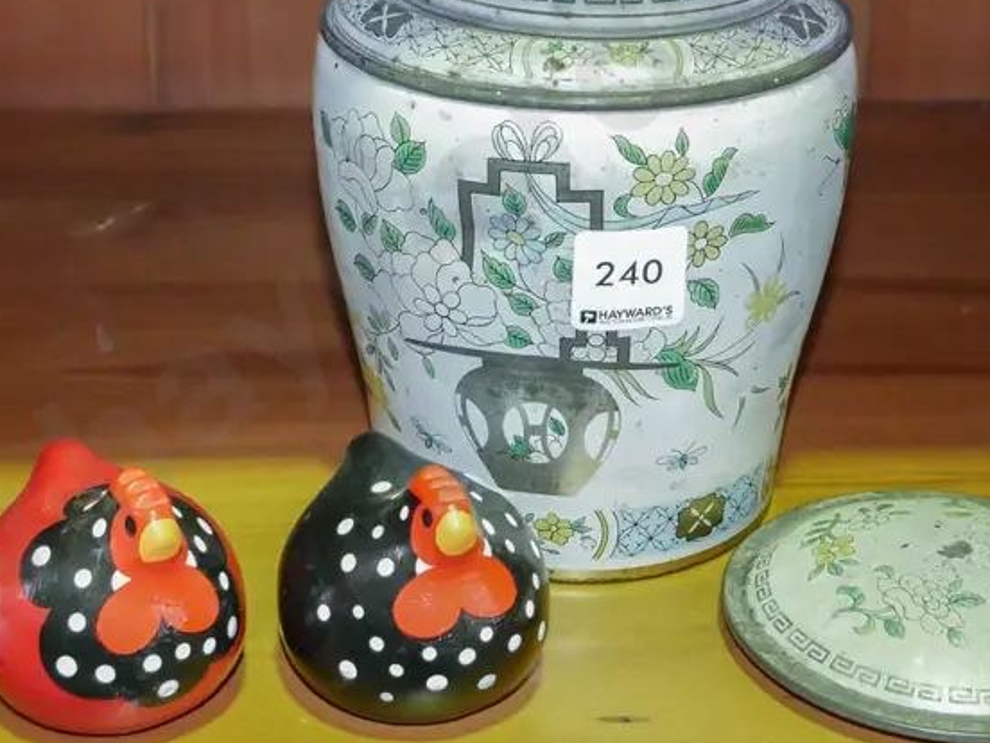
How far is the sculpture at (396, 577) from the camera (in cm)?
51.5
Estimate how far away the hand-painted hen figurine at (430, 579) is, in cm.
51.5
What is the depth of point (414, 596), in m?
0.484
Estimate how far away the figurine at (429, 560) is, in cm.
51.5
